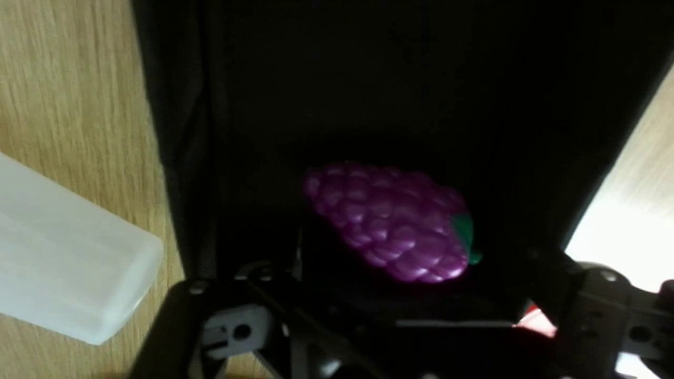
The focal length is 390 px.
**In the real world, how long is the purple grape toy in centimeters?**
6.4

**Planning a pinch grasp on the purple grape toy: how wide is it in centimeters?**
4.2

